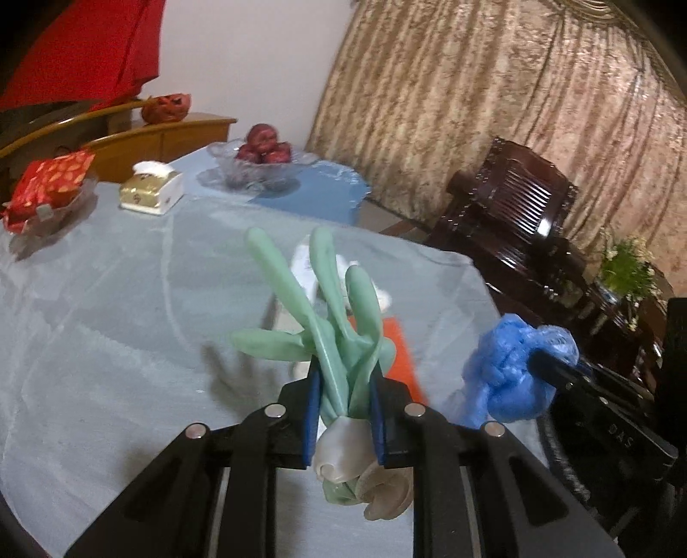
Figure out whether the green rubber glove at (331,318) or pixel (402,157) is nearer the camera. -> The green rubber glove at (331,318).
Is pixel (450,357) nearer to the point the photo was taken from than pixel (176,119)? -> Yes.
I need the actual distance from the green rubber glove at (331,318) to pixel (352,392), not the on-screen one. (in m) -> 0.033 metres.
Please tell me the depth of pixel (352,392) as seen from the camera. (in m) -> 0.104 metres.
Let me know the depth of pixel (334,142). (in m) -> 2.126 metres.
